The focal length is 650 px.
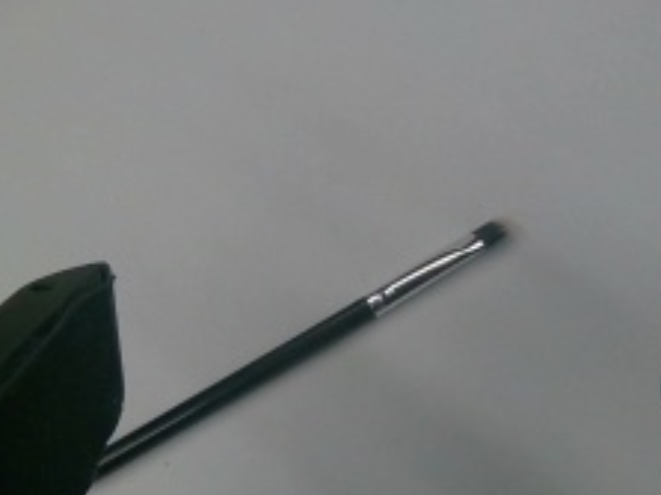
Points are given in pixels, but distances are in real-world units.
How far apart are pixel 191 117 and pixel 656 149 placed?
160mm

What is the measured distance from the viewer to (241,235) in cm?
21.2

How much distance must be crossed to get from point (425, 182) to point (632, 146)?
69mm

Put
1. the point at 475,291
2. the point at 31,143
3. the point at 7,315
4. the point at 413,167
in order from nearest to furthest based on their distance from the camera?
the point at 7,315 → the point at 475,291 → the point at 413,167 → the point at 31,143

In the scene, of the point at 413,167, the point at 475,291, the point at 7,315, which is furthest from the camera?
the point at 413,167

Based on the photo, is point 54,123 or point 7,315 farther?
point 54,123

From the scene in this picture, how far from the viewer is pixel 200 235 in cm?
21.4

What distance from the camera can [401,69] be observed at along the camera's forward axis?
233mm

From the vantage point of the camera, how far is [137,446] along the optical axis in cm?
18.6

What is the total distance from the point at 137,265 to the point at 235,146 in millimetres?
53

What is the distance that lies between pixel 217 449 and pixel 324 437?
0.101 feet

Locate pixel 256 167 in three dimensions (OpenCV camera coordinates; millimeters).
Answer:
(-26, -28, 223)

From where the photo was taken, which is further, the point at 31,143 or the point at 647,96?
the point at 31,143

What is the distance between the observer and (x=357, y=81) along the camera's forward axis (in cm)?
23.3

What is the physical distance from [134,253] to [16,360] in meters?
0.147

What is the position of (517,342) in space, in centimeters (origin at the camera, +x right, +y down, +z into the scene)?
(5.5, 2.8, 18.8)

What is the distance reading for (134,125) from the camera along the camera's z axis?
0.236m

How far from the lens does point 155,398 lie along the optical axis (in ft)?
0.630

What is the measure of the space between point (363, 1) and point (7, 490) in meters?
0.223

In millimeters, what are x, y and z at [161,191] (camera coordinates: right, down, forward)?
(-58, -19, 223)

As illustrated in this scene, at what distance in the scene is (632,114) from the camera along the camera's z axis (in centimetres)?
21.5

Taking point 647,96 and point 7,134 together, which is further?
point 7,134

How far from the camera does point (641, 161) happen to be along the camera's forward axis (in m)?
0.207
